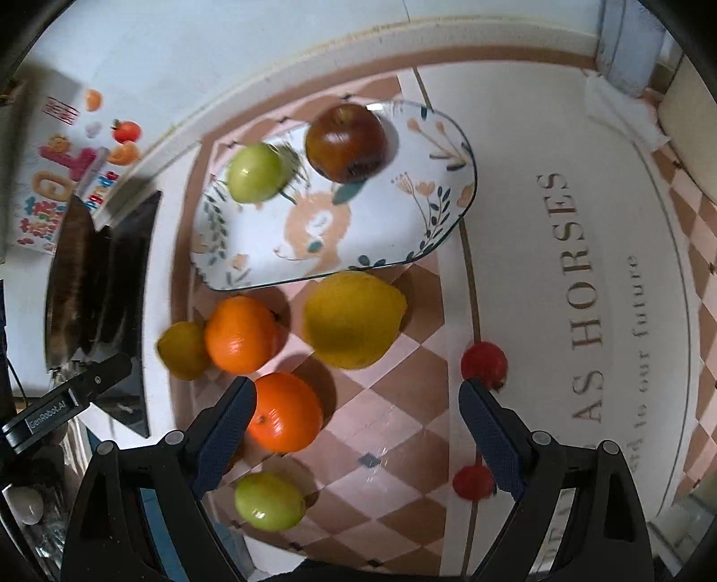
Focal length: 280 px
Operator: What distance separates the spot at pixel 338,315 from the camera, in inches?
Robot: 6.0 in
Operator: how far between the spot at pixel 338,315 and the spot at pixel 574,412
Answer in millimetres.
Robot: 182 mm
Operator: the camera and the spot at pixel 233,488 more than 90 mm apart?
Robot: yes
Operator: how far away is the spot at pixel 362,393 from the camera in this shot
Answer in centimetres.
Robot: 19.8 cm
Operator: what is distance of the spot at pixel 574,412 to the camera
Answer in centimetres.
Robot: 14.1 cm
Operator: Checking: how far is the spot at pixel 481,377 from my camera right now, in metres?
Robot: 0.151 m
